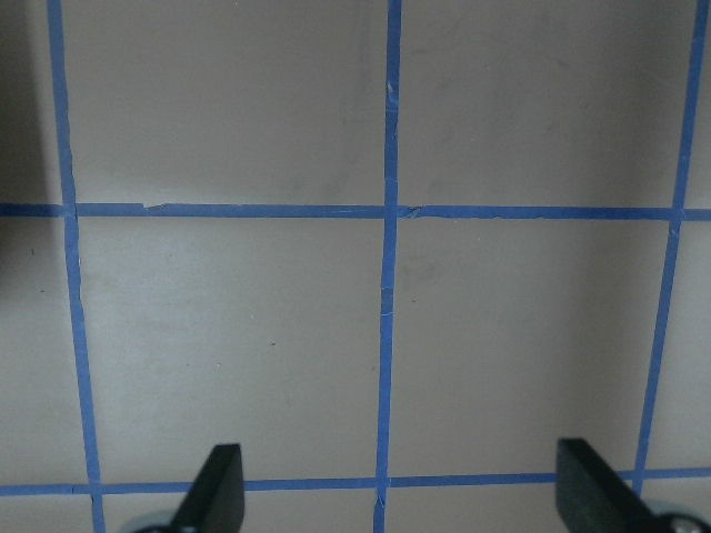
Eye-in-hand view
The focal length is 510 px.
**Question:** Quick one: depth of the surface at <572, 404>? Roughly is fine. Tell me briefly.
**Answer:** Estimated at 47 centimetres.

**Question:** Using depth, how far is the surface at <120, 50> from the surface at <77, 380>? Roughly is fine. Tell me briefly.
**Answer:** Roughly 27 centimetres in a straight line.

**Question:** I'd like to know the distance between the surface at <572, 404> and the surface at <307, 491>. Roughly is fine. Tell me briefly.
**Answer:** Close to 26 centimetres.

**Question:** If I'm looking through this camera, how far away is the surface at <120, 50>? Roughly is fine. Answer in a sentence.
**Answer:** That's 38 centimetres.

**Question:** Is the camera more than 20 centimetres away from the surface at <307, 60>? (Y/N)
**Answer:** Y.

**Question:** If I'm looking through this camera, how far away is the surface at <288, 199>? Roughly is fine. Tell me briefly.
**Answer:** Maybe 42 centimetres.

